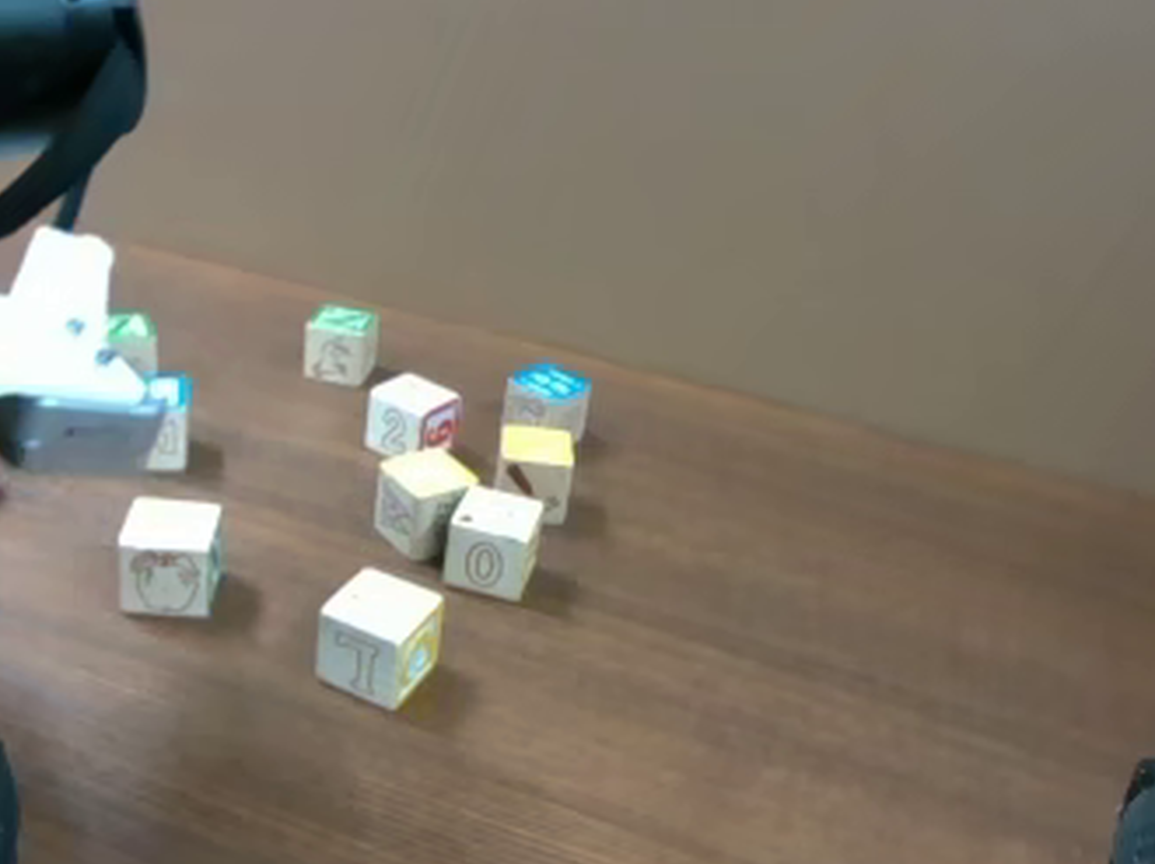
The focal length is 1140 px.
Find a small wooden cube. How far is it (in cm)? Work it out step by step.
Pixel: (372, 659)
Endpoints: (319, 617), (435, 658)
Size in pixels = √((435 - 319)² + (658 - 617)²) = 123 px
Physical size ≈ 4.0 cm
Depth = focal length × physical size / size in pixels = 1140 × 4.0 / 123 = 37.1 cm
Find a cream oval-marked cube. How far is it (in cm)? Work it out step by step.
Pixel: (495, 519)
Endpoints: (480, 593), (505, 495)
Size in pixels = √((505 - 480)² + (593 - 495)²) = 101 px
Physical size ≈ 3.8 cm
Depth = focal length × physical size / size in pixels = 1140 × 3.8 / 101 = 42.9 cm
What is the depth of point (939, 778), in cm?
37.4
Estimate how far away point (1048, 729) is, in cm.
40.5
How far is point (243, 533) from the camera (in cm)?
44.2
